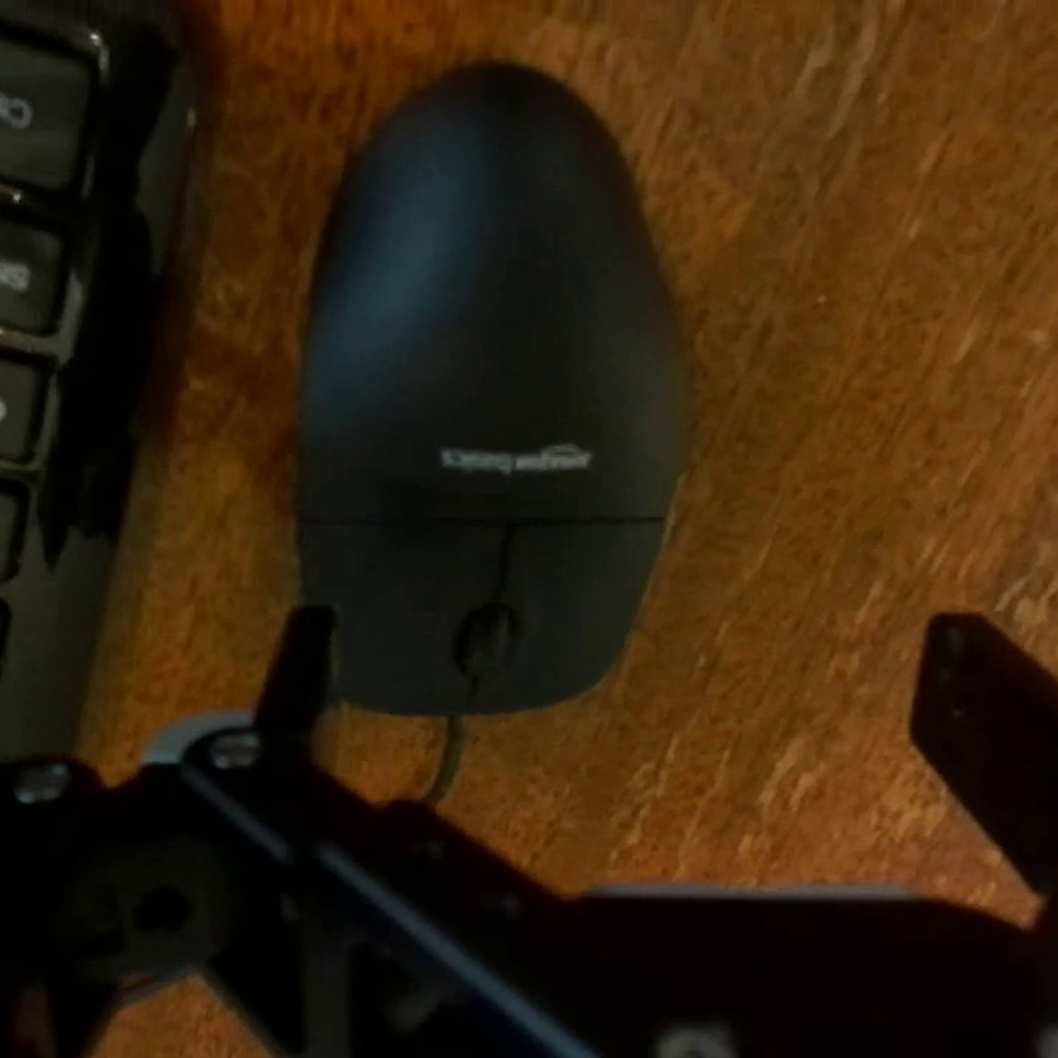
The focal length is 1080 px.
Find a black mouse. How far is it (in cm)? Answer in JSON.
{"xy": [494, 338], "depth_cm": 14.9}
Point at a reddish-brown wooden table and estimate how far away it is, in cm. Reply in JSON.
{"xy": [944, 338], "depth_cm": 19.4}
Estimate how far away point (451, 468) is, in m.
0.153
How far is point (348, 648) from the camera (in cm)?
17.6
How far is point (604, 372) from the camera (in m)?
0.154
